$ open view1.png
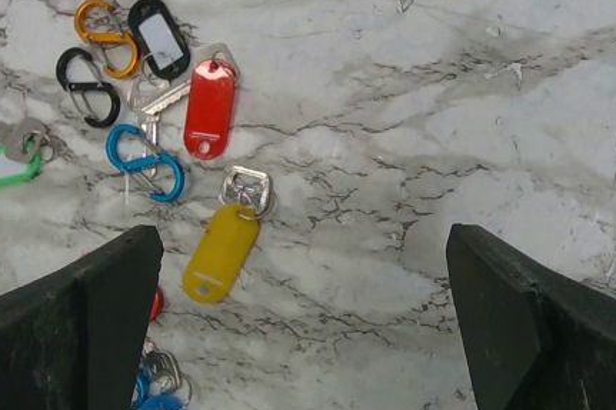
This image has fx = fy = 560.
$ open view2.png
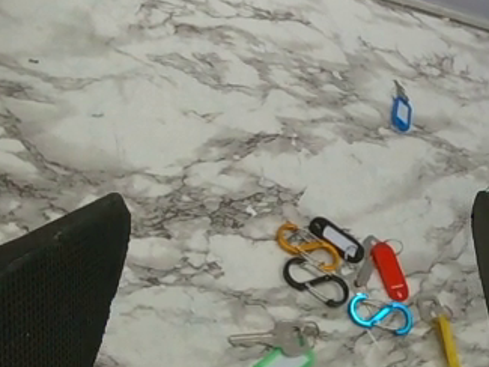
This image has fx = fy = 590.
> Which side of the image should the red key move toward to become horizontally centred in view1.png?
right
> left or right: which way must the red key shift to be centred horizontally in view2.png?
left
